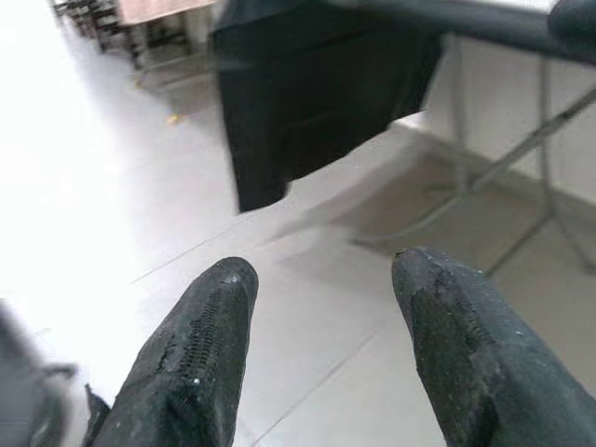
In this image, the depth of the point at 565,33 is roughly 35.6 centimeters.
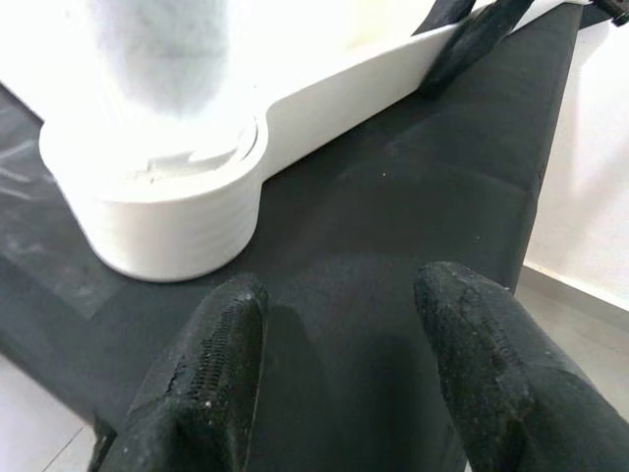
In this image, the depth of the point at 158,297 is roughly 11.8 centimeters.
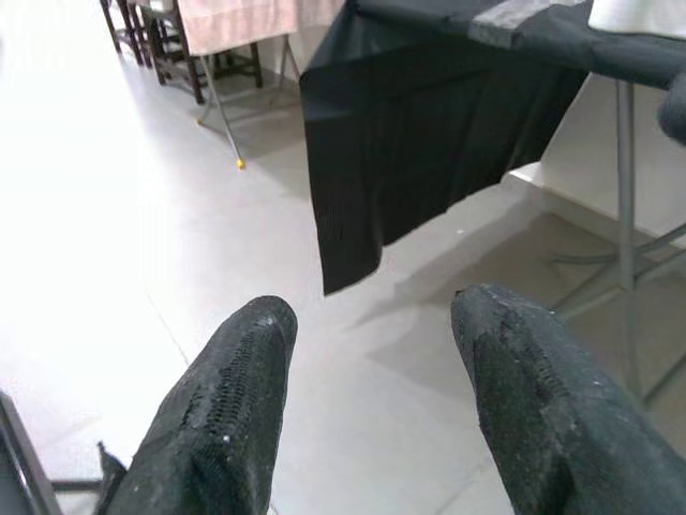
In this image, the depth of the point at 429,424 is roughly 90.1 centimeters.
